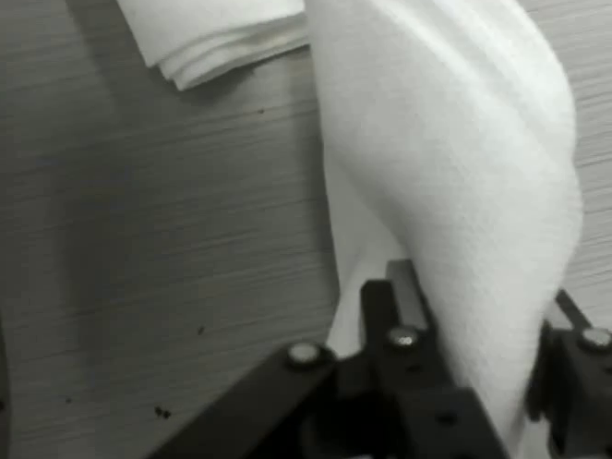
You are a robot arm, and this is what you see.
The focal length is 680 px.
A string stretched from point x=120, y=197 to point x=510, y=416 would measure 7 in.
The vector from point x=315, y=320 to point x=97, y=272 has a length of 3 in.
The segment joining point x=4, y=146 and point x=156, y=49 has a length of 3 in.
Point x=120, y=197 appears at a camera distance of 10 in.
From the viewpoint of this photo, point x=4, y=146 is 10 in away.
Of point x=156, y=49 and point x=510, y=416, the one with the larger depth is point x=156, y=49.
The distance between the camera and point x=315, y=320 comes out to 10 in.
